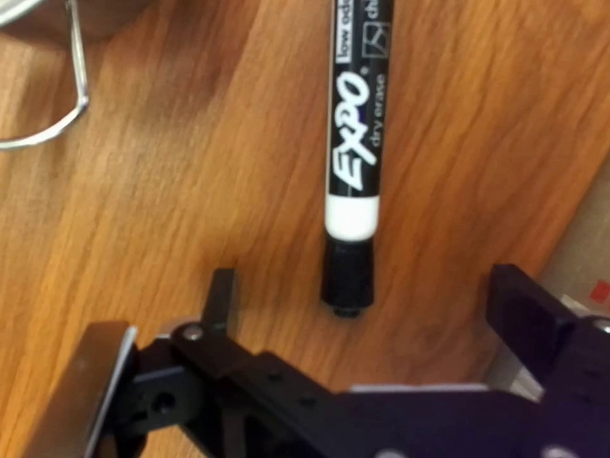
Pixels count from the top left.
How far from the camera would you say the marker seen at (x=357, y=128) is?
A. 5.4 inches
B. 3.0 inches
A.
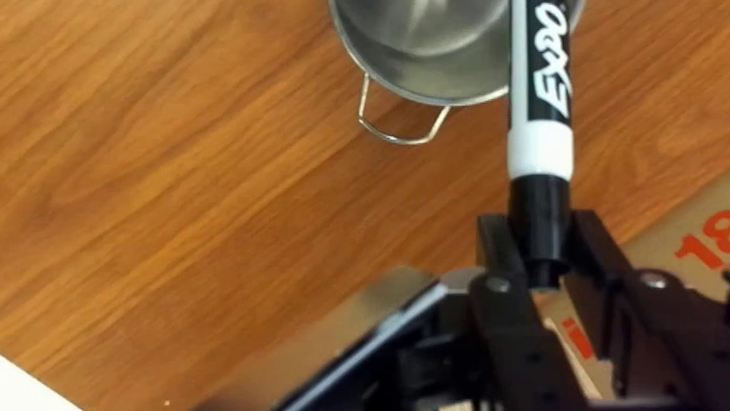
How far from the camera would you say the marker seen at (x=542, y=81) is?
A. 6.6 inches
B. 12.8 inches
A.
